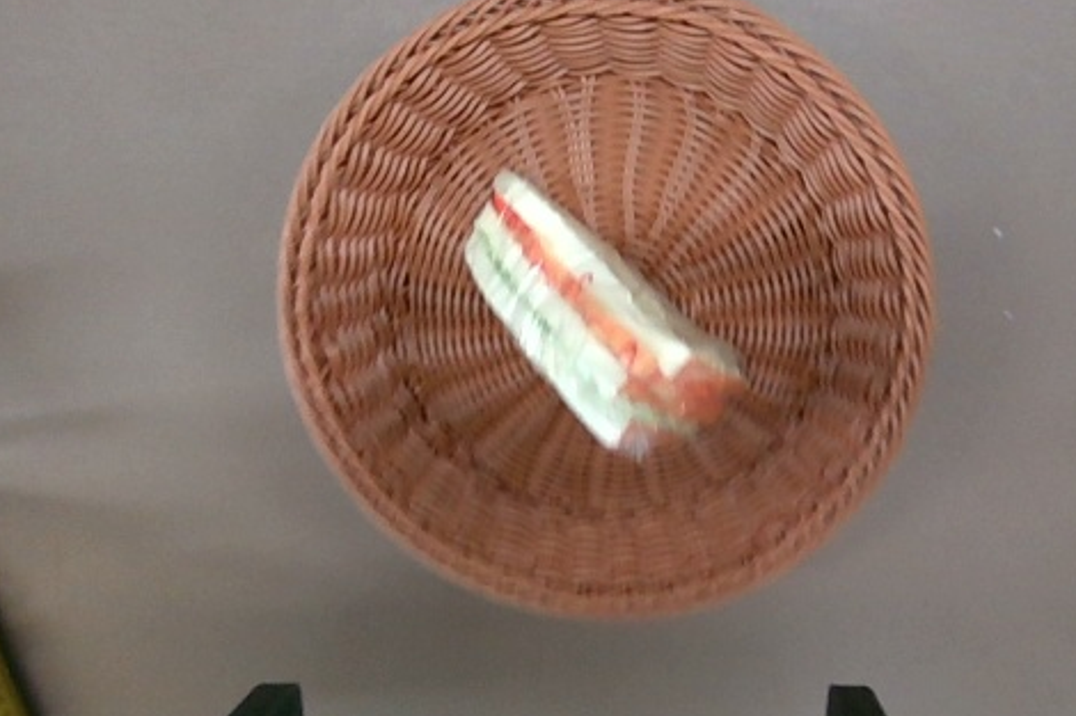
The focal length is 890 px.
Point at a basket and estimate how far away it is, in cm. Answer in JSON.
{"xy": [394, 470], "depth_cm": 44.1}
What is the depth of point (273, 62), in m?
0.412
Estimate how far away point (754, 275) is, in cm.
43.1
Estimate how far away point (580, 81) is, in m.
0.405
